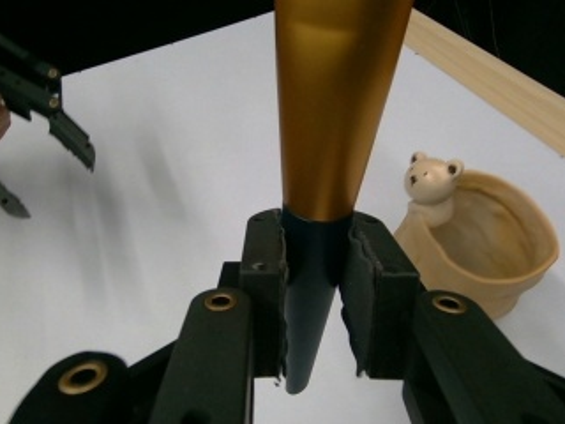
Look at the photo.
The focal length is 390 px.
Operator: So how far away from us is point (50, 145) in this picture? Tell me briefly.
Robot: From the lens, point (50, 145) is about 407 millimeters away.
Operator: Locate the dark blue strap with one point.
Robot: There isn't a dark blue strap in this view.
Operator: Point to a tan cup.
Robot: (507, 241)
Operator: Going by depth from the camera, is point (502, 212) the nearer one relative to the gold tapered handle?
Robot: nope
